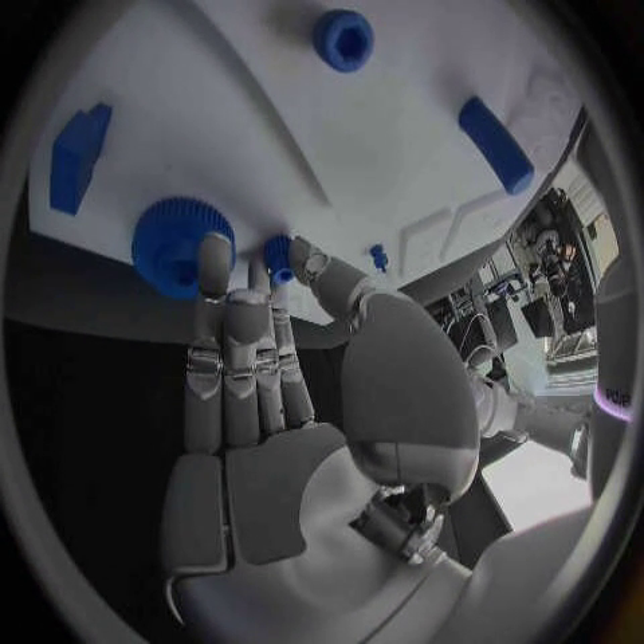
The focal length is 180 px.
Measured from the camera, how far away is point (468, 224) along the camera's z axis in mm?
145

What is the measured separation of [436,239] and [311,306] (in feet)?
0.550

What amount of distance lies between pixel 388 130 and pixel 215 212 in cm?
9.0

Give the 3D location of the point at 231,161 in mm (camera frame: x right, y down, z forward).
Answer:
(-37, -56, 62)

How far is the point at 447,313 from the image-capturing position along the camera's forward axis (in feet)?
3.979

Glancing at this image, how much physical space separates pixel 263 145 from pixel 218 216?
39mm

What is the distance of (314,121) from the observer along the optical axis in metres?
0.052

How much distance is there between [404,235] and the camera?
0.484 ft

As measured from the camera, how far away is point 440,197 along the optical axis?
0.368 feet

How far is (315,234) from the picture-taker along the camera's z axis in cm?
12.3

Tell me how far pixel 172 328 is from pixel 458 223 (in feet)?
1.092

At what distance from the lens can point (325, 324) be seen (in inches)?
13.66

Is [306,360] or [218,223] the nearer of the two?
[218,223]

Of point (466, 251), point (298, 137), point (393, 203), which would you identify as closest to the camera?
point (298, 137)

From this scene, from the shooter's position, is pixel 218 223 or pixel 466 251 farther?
pixel 466 251

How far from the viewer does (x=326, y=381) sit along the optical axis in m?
1.320

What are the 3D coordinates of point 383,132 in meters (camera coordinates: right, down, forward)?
(0.029, -0.067, 0.060)

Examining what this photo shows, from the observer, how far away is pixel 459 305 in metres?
1.056

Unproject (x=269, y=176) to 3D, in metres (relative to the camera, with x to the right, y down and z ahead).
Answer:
(-0.023, -0.056, 0.074)

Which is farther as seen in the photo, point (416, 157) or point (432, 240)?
point (432, 240)

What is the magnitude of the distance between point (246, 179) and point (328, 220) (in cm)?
5.9

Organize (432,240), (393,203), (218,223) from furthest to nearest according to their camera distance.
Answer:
(432,240)
(393,203)
(218,223)

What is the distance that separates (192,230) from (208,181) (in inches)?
0.77
